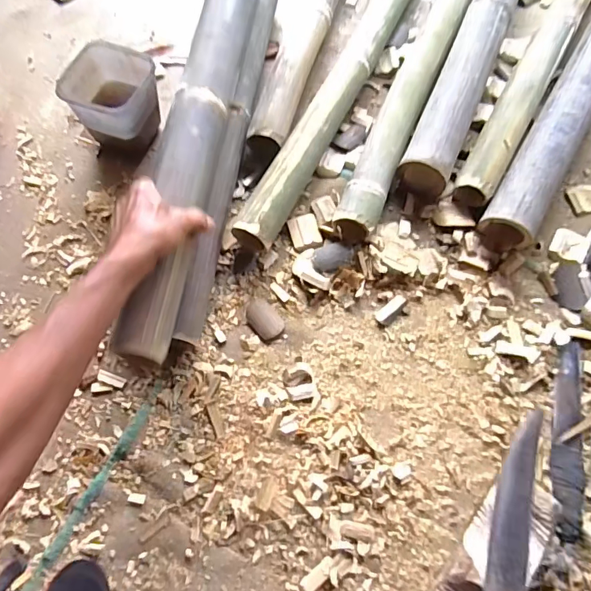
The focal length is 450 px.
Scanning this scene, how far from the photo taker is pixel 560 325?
0.64 m

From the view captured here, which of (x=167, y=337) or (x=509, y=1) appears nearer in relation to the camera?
(x=167, y=337)

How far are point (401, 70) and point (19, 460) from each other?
0.74 m

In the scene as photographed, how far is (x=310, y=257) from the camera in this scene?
0.64 meters

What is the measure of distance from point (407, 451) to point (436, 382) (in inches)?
3.79

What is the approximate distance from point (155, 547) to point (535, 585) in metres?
0.42

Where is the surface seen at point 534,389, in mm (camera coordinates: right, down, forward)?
(311, 120, 613)

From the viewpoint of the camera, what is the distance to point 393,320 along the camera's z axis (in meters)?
0.63

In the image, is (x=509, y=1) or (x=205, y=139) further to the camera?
(x=509, y=1)

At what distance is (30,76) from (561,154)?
0.84 m

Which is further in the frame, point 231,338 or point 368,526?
point 231,338

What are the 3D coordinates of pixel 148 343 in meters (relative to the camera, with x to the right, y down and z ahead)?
(-0.153, 0.048, 0.468)

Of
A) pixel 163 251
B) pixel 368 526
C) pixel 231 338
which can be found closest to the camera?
pixel 163 251

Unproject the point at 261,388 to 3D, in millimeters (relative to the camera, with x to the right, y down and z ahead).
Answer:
(-45, 119, 600)

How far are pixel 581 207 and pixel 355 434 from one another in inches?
19.53

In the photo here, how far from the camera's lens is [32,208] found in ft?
2.14

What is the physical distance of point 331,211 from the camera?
2.160 ft

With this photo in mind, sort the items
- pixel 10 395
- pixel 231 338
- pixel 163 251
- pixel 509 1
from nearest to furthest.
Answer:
1. pixel 10 395
2. pixel 163 251
3. pixel 231 338
4. pixel 509 1

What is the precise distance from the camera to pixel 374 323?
0.63 m

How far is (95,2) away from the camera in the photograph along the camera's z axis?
0.76m

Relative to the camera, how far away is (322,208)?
66.8 cm

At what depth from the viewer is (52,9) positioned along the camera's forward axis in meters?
0.74

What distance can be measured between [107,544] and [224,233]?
1.349ft
